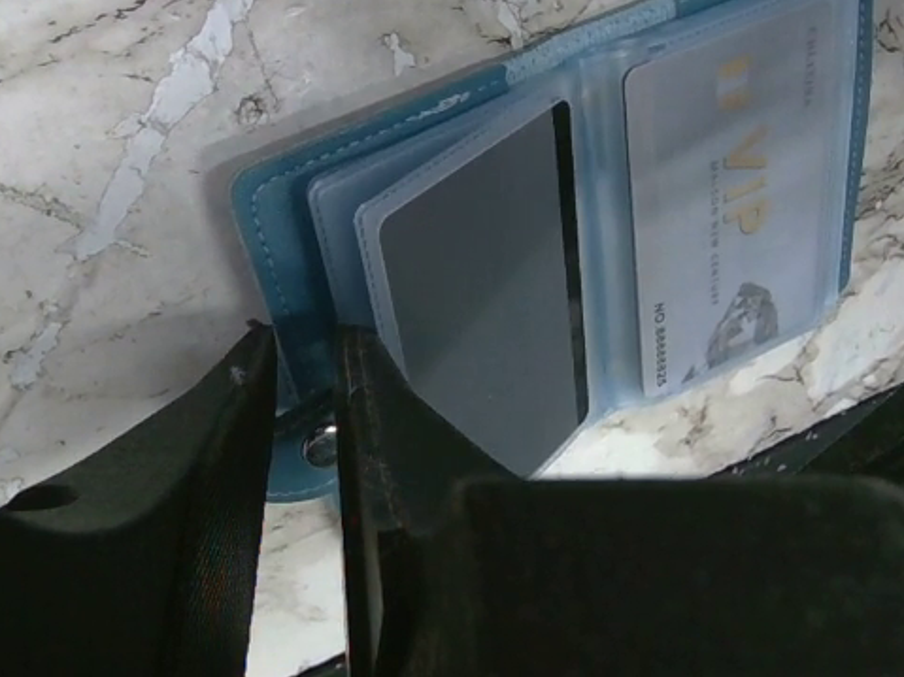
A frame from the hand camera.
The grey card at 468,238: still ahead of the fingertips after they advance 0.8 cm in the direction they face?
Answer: Yes
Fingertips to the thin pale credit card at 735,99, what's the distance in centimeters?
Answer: 11 cm
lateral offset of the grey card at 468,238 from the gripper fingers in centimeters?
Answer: 3 cm to the right
